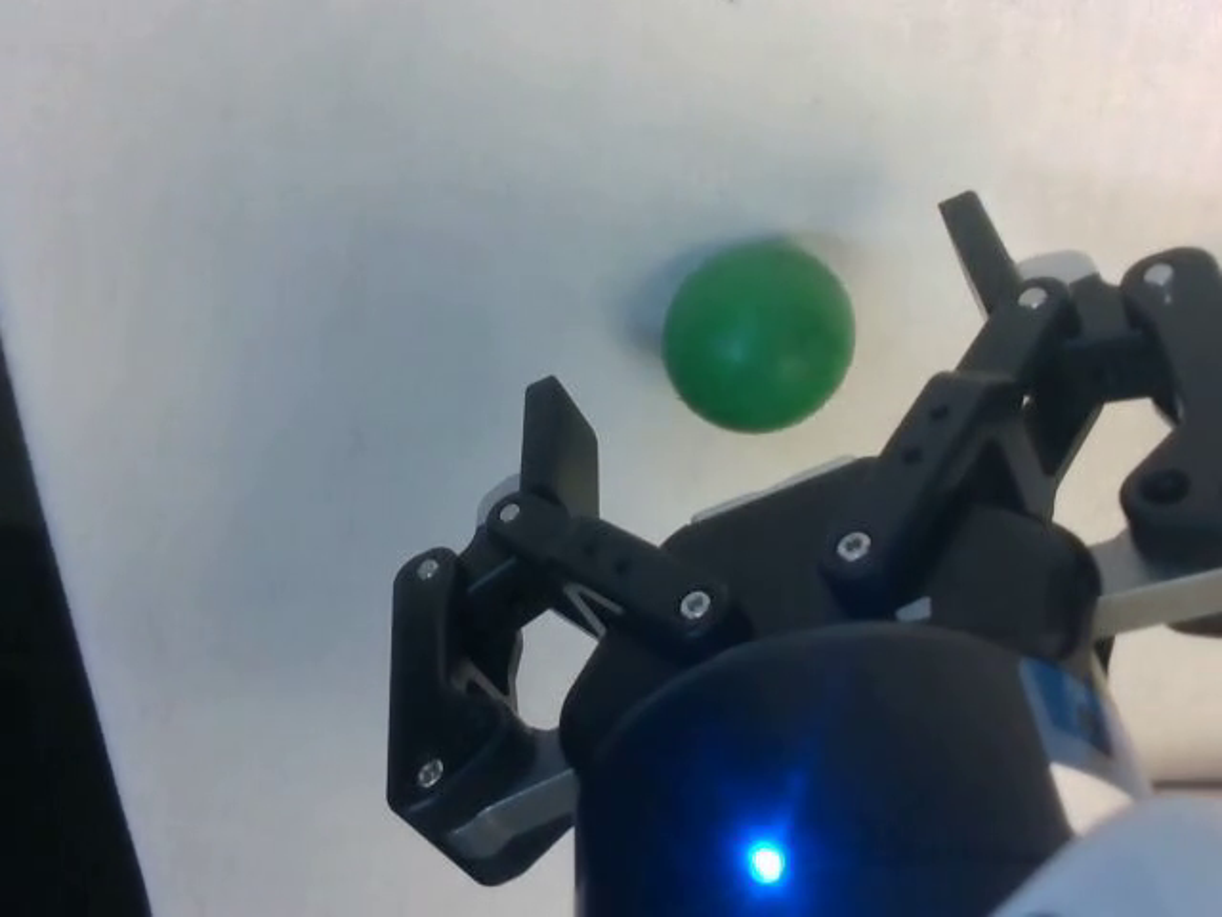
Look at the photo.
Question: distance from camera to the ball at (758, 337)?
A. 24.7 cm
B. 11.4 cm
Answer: A. 24.7 cm

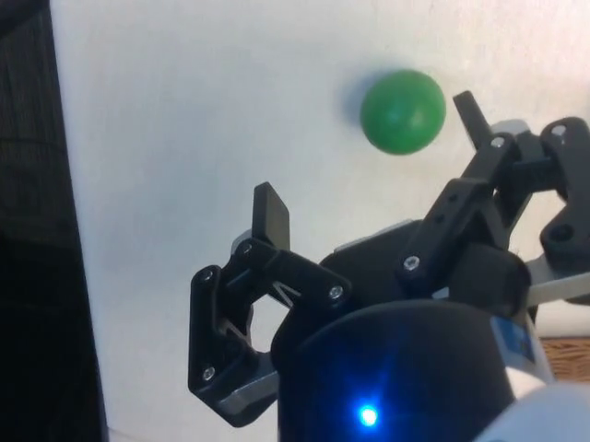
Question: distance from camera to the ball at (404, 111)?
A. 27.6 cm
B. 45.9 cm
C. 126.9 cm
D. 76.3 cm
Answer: A. 27.6 cm

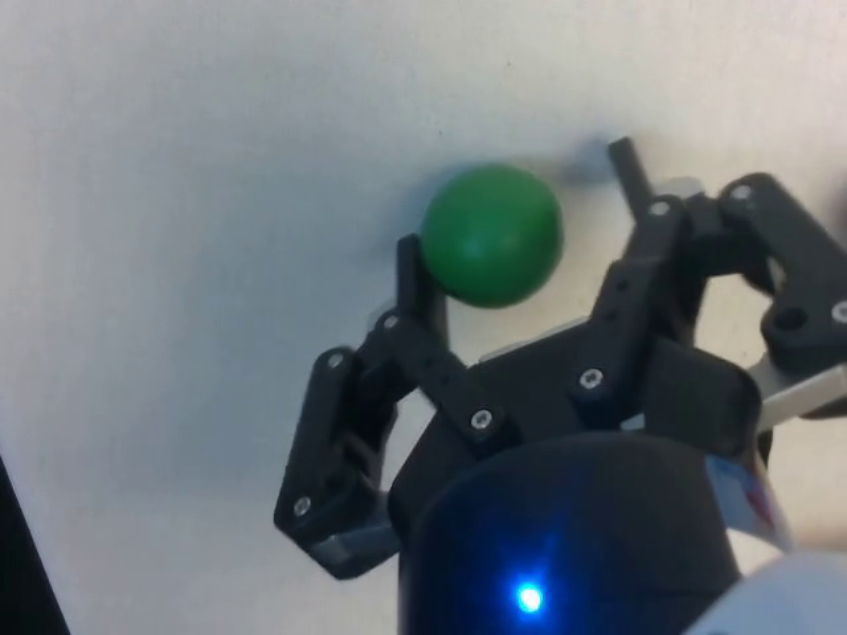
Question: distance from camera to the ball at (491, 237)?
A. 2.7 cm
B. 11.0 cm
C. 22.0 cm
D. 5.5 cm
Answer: C. 22.0 cm

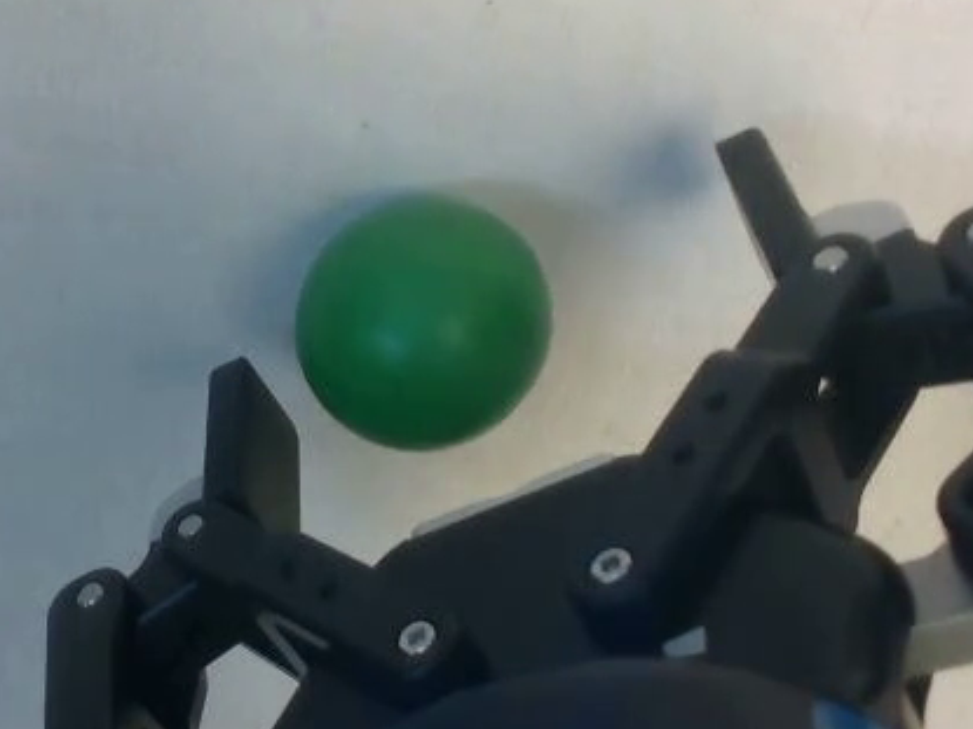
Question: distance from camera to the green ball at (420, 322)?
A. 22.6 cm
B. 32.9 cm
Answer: A. 22.6 cm

